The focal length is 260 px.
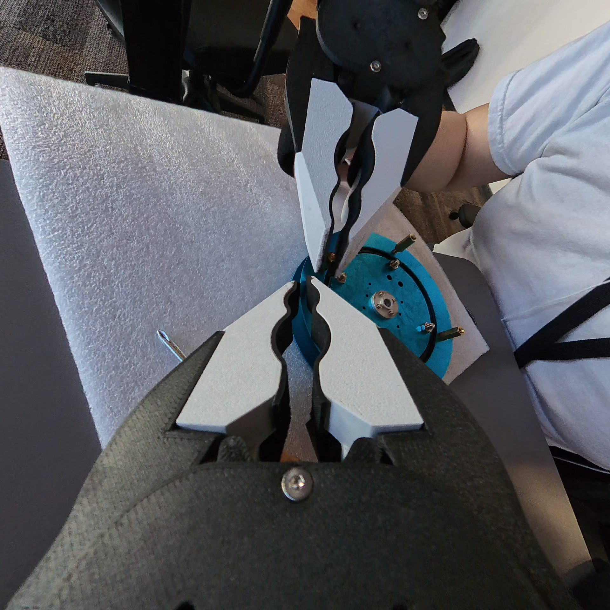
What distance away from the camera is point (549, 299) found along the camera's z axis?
246mm

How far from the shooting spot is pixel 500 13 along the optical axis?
84.83 inches

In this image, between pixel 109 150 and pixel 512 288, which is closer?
pixel 109 150

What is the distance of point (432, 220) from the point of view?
1681mm

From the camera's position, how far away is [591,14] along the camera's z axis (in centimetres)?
169.4

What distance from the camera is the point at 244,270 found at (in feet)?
0.542

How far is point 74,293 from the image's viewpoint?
0.123m

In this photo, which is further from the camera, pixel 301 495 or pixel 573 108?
pixel 573 108

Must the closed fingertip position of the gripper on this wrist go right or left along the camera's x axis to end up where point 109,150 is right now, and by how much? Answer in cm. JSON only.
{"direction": "left", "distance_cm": 11.9}

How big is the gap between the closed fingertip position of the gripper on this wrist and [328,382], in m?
0.086

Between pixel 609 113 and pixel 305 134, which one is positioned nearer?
pixel 305 134

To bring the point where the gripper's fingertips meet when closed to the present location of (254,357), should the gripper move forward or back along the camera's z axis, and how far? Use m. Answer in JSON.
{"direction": "back", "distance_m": 0.068}

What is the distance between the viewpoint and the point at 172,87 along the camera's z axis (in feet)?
1.433

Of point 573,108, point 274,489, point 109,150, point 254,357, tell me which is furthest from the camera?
point 573,108

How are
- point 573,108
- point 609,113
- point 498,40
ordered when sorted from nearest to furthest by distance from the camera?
point 609,113 < point 573,108 < point 498,40

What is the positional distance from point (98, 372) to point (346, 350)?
4.44 inches

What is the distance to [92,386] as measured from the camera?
0.114 meters

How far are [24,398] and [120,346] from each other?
3.7 cm

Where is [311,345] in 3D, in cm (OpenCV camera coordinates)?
(0.4, 2.4, 15.1)

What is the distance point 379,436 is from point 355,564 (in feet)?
0.085

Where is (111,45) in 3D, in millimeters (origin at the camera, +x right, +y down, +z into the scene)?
(-799, -1069, 1056)

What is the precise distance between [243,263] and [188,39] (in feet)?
2.643

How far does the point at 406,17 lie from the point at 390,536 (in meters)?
0.222

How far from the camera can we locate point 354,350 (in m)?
0.087

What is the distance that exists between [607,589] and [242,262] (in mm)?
353

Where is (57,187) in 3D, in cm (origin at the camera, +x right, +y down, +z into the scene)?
(-13.1, -6.2, 13.5)

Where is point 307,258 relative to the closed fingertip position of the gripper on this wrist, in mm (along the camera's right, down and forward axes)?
(2, -16, 14)
